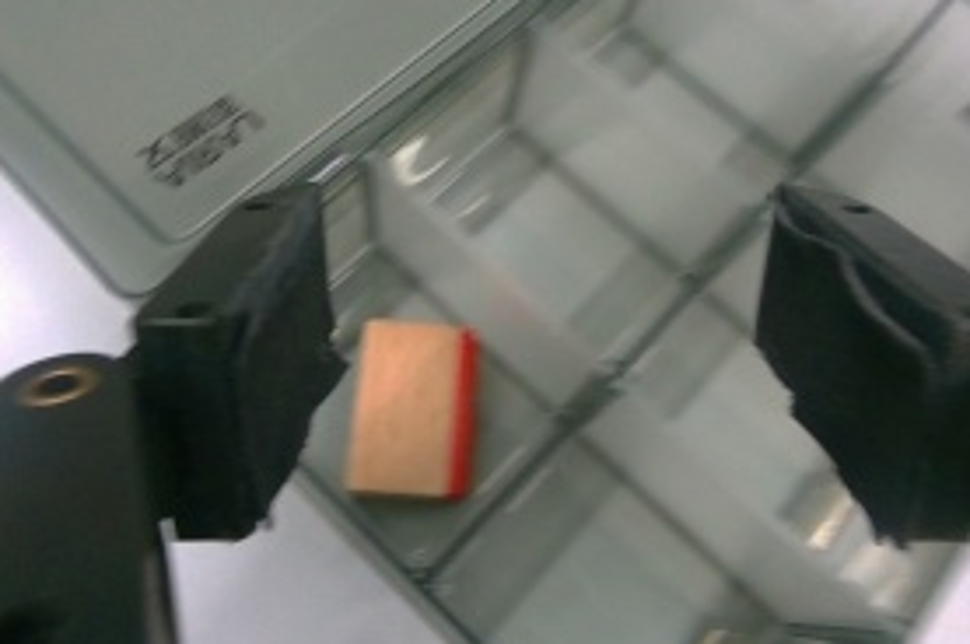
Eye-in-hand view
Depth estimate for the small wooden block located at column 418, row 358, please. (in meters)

approx. 0.157 meters

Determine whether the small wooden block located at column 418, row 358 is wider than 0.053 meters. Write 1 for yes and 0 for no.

0

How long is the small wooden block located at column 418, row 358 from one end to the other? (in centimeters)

approx. 3.5 centimeters

